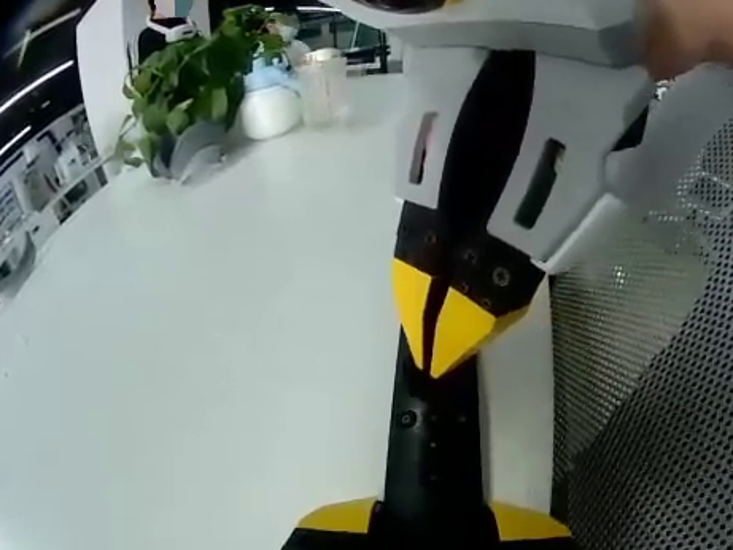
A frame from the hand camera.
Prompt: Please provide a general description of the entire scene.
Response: The photo shows a white tabletop in an indoor space, with a grey, black and yellow robotic device extending over it. A leafy green plant stands near the far edge of the table beside a few pale containers. A dark mesh surface is visible on the right, and a blurred room appears in the background.

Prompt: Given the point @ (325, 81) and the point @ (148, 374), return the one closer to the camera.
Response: The point @ (148, 374)

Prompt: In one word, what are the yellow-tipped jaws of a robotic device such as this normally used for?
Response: Gripping

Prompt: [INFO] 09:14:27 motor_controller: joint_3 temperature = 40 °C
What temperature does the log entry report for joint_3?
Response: The log entry reports a temperature of 40 °C for joint_3.

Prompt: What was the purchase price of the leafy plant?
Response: The price of the plant cannot be determined from the photo.

